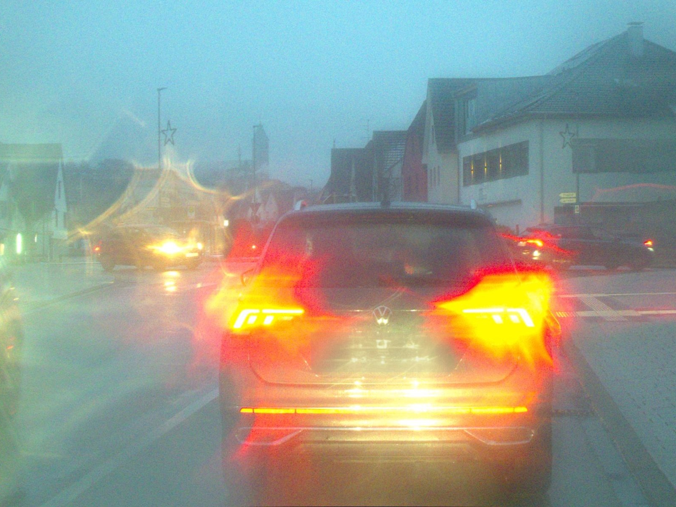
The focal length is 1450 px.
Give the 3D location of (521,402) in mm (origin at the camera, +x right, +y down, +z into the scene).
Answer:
(911, 737, 7197)

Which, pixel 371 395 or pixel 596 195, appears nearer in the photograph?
pixel 371 395

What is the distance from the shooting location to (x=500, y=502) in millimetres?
7487

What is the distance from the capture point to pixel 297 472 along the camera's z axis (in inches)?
282

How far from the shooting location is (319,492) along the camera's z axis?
723 cm

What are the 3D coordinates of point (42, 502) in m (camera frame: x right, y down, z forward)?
(-1.61, 1.35, 7.93)

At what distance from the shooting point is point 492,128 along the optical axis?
280 inches

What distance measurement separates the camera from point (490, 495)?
726 centimetres

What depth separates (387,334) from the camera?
23.7 feet

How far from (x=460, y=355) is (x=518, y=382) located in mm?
318

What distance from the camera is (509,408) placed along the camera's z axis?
7157 mm

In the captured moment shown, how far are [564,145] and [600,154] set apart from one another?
1.97 metres

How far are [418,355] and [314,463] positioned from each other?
738 mm

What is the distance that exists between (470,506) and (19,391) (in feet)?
16.2

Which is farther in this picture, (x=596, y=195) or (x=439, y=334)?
(x=596, y=195)

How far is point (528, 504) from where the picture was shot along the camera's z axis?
754cm

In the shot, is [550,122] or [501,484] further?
[550,122]

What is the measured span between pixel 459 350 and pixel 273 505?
1.21 metres

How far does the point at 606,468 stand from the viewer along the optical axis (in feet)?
29.8

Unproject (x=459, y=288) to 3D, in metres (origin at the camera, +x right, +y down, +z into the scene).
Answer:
(0.61, 0.17, 7.22)

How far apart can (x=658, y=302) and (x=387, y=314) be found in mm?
17794
